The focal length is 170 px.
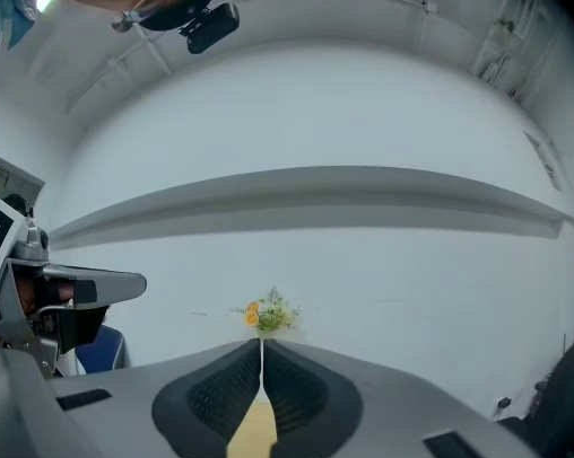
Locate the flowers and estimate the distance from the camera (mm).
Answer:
(267,314), 443 mm

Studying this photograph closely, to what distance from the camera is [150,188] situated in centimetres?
62.2

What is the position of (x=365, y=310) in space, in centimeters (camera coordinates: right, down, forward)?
(28.7, 28.1, 54.7)

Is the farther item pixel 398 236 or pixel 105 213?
pixel 105 213

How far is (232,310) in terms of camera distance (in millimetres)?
578

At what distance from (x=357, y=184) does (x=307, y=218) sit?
0.787 ft

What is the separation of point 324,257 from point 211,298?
47.2 cm

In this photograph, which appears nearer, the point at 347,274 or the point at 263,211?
the point at 347,274

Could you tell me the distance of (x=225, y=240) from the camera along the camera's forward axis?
2.247ft

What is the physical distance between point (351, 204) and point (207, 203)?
0.644 metres

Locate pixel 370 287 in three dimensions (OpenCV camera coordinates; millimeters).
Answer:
(306, 202, 577)

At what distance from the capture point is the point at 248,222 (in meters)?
0.708

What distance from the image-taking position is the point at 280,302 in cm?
53.1

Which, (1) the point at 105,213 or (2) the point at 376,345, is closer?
(2) the point at 376,345

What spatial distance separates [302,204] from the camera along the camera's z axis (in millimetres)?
718

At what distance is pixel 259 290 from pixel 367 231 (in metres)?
0.477

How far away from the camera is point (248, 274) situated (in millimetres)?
626

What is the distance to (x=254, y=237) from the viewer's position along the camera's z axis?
0.680 m
